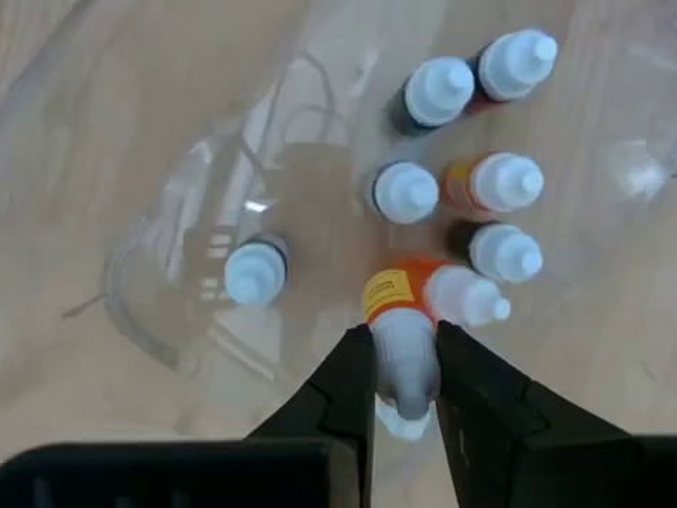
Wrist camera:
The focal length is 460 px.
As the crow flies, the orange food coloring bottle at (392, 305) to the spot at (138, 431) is 12.5 cm.
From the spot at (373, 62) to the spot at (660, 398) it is 18.5 cm.
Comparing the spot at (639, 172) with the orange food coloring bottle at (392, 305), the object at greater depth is the spot at (639, 172).
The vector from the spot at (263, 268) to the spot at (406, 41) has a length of 9.6 cm.
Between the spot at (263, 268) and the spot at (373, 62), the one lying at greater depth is the spot at (373, 62).
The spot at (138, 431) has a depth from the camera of 17.4 cm.
